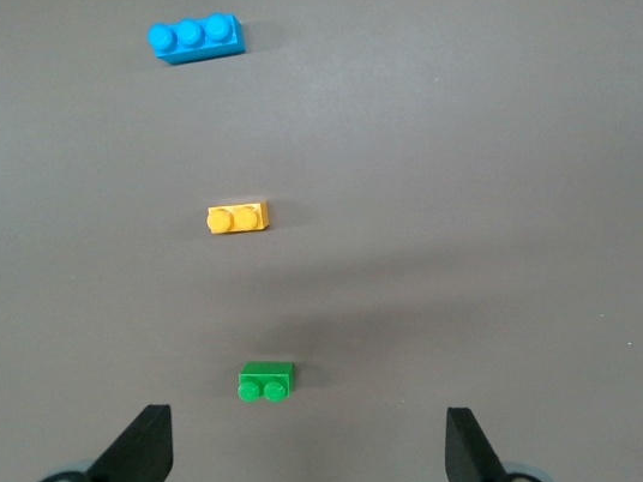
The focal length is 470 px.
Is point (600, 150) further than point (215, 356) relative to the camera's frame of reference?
No

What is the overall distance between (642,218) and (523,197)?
15.0 cm

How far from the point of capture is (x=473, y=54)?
532 mm

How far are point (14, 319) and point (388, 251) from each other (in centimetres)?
50.2

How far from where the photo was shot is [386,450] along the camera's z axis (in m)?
0.629

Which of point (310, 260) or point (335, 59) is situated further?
point (310, 260)

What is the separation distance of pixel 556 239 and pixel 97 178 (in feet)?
1.886

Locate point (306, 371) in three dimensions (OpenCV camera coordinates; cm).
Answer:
(-1.9, 17.2, 61.6)

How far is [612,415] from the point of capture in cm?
59.8

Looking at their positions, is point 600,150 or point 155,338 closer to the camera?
point 600,150

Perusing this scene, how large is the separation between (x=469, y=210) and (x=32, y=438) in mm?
671

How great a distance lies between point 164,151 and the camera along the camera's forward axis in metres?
0.577

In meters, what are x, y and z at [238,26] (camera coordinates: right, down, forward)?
(-0.093, -0.240, 0.522)

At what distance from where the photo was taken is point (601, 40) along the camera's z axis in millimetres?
519

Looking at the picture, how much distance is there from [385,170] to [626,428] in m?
0.473

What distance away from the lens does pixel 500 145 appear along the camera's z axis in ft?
1.797

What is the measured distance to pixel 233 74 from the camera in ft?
1.822

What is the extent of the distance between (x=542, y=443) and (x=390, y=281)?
30.8 cm

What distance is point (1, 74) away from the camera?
0.574 metres

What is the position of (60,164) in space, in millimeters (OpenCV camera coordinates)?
(-324, -95, 589)

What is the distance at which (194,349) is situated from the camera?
2.037ft
